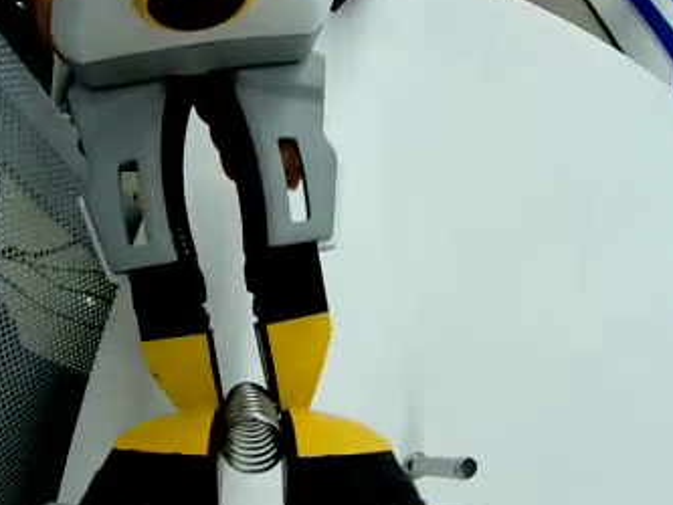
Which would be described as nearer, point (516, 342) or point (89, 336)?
point (89, 336)

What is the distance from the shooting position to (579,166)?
0.391m

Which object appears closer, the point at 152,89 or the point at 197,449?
the point at 197,449

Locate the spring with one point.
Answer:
(249,427)

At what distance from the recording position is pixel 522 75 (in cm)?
43.5

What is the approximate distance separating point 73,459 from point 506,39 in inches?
23.51

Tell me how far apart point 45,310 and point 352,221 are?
0.202m

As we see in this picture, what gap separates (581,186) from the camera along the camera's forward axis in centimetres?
37.7

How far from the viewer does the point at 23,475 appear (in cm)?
17.4

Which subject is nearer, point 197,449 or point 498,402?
point 197,449

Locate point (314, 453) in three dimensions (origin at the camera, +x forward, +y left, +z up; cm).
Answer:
(8.5, 0.3, -4.3)

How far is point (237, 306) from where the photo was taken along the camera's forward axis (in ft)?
0.796

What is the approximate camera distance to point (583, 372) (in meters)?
0.289

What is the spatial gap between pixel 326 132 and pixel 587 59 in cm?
49.1

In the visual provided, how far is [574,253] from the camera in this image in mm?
336

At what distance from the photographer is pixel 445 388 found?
0.256 m

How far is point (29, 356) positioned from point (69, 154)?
0.116m

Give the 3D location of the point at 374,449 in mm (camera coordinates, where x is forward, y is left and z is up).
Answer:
(84, -10, -42)
